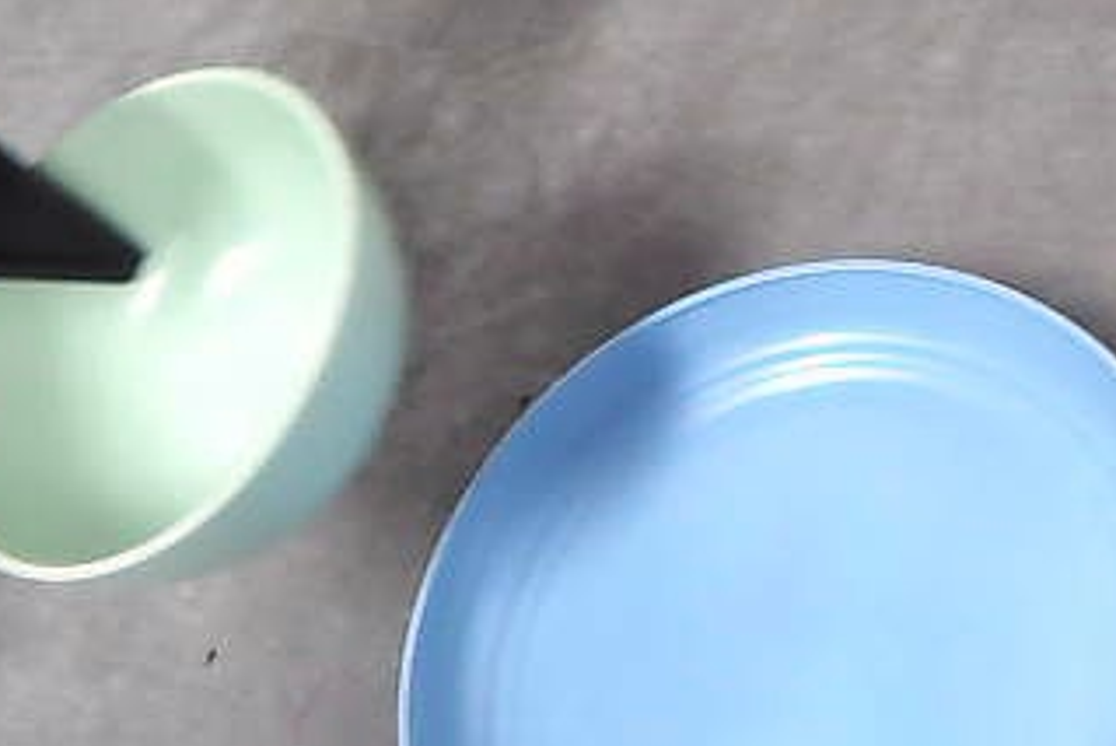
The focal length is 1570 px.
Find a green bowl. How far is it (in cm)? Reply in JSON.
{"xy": [141, 429], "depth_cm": 42.1}
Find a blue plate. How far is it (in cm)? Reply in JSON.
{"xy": [813, 660], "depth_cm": 37.6}
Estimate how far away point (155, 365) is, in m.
0.426
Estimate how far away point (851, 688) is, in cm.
36.8
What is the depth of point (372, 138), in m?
0.545
